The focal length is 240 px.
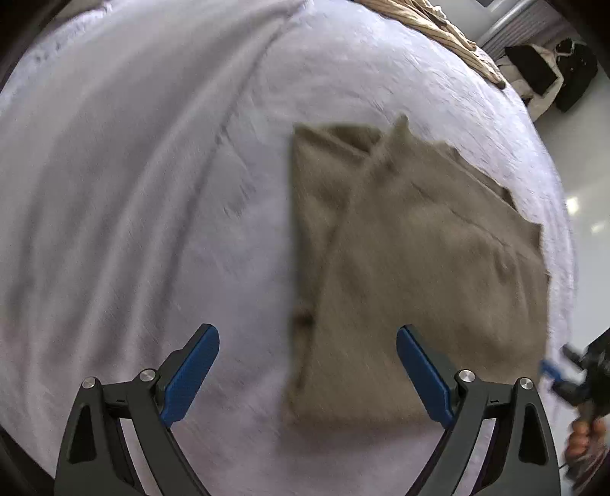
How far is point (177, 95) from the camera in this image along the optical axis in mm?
155

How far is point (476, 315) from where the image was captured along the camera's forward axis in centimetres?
17.8

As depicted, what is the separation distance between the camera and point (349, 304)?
165 millimetres

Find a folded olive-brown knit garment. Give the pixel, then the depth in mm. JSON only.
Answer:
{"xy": [412, 267], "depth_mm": 187}

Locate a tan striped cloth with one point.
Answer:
(431,23)

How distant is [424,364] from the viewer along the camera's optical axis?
79 millimetres

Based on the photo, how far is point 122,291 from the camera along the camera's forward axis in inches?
4.98

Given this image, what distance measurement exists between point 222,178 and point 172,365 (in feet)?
0.464

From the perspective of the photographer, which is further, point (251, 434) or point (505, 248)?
point (505, 248)

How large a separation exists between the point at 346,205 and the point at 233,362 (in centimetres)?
14.6

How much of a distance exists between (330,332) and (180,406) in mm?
110

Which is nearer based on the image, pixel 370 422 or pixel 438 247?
pixel 370 422

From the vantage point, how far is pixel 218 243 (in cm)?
15.9

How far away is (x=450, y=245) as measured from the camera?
18.6 cm

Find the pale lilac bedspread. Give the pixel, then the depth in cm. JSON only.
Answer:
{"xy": [152, 190], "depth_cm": 14.4}

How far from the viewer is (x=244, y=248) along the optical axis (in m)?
0.164

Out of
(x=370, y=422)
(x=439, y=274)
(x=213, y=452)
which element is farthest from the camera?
(x=439, y=274)

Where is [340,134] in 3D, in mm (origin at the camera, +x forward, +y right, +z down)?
(203, 33, -123)

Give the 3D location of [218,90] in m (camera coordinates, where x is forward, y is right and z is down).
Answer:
(0.173, -0.086, -0.166)

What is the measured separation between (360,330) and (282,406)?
0.079m
